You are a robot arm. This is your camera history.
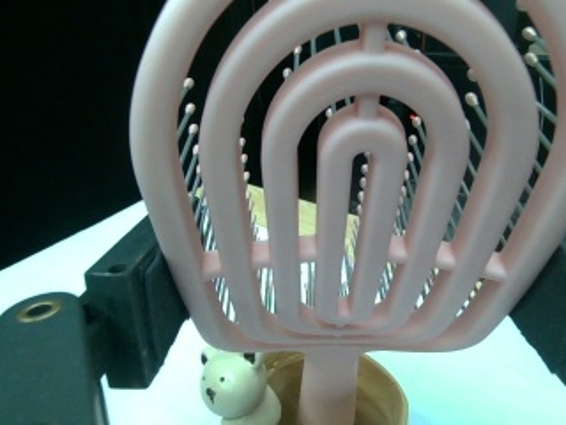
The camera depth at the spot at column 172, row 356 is 28.8 cm.
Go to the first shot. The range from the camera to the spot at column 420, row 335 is 8.6 cm.
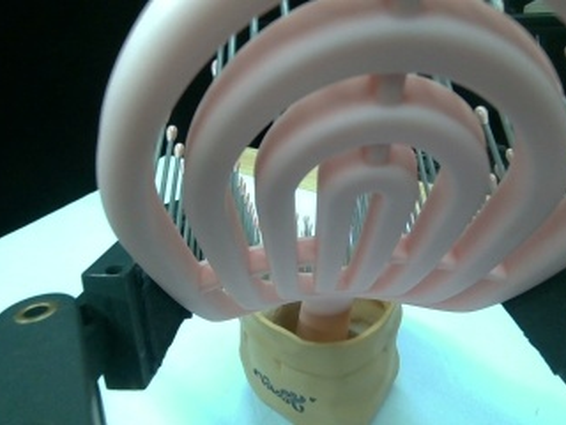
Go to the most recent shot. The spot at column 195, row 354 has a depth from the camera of 24.9 cm.
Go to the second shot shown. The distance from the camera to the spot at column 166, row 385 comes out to 23.3 cm.
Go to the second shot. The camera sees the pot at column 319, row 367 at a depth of 15.3 cm.
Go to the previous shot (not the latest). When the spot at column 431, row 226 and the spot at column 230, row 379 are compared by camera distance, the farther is the spot at column 230, row 379.
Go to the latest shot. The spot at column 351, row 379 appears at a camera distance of 15.8 cm.
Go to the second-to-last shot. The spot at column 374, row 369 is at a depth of 17.2 cm.
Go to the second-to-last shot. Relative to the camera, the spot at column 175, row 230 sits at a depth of 7.5 cm.
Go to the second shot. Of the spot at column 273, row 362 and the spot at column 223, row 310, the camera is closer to the spot at column 223, row 310.
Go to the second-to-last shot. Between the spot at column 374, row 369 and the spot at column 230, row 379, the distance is 6.6 cm.
